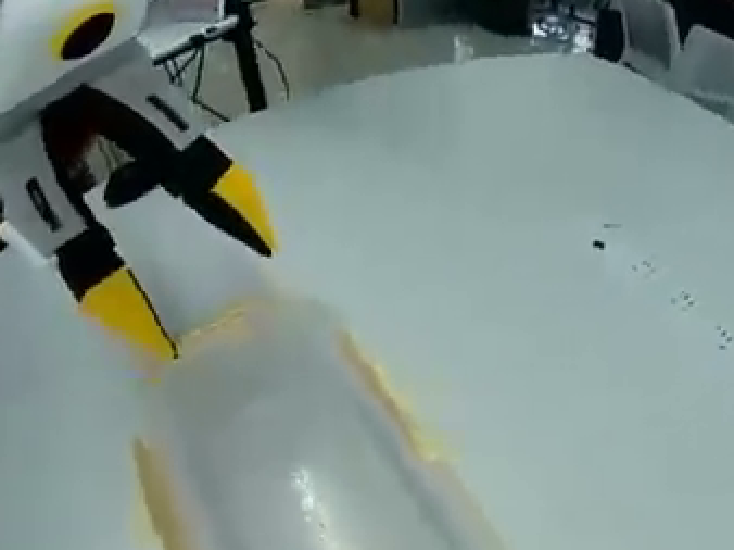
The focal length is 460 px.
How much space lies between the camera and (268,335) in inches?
12.18

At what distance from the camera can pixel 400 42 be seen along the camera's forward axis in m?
3.696

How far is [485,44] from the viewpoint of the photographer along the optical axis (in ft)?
11.753

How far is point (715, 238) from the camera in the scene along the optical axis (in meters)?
0.361

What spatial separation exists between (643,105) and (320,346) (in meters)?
0.677

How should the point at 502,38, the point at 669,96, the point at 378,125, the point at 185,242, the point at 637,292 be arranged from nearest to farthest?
the point at 637,292
the point at 185,242
the point at 378,125
the point at 669,96
the point at 502,38

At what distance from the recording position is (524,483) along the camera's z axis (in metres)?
0.212

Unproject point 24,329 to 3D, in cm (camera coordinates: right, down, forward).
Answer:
(-34.2, 2.9, 36.6)

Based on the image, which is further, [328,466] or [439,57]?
[439,57]

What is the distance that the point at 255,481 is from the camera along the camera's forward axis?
0.229 meters

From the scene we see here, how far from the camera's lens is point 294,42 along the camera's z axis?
390.2 cm

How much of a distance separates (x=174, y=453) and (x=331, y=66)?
3.436 meters

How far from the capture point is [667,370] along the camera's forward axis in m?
0.255

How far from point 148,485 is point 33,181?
0.187 metres

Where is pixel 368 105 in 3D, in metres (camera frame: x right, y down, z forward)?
(0.001, -0.239, 0.609)

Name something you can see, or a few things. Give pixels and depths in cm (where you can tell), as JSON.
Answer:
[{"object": "clear plastic food container", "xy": [305, 496]}, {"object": "white round table", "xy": [652, 427], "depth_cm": 22.6}]

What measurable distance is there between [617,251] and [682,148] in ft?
1.053

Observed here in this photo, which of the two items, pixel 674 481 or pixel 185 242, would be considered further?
pixel 185 242
